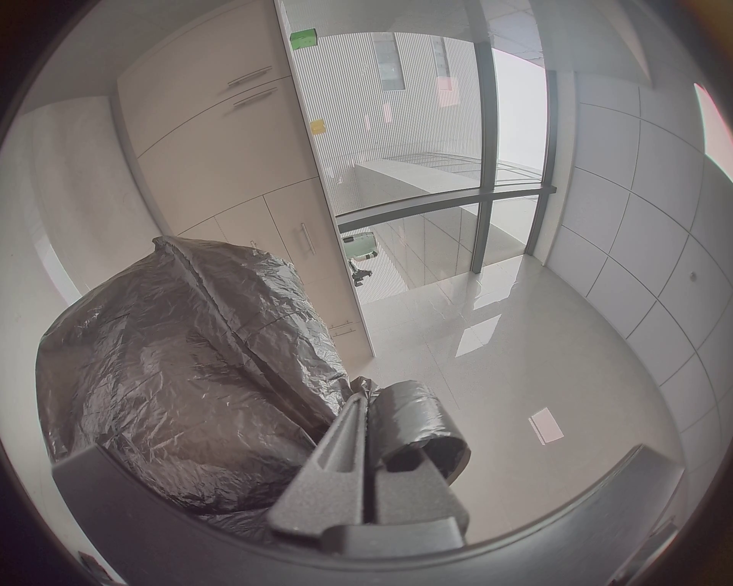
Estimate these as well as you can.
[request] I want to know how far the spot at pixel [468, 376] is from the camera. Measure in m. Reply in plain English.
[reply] The camera is separated from the spot at pixel [468, 376] by 1.172 m.
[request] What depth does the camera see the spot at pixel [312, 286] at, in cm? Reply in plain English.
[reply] From the viewpoint of this photo, the spot at pixel [312, 286] is 94.0 cm away.
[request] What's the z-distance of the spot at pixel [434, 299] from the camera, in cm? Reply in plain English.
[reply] The z-distance from the camera to the spot at pixel [434, 299] is 174.3 cm.
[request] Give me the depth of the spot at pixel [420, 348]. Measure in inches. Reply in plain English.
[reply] The spot at pixel [420, 348] has a depth from the camera of 55.8 in.
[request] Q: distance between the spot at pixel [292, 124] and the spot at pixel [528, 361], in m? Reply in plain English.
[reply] Measured point to point, the spot at pixel [292, 124] and the spot at pixel [528, 361] are 1.842 m apart.
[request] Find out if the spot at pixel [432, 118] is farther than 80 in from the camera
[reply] No.
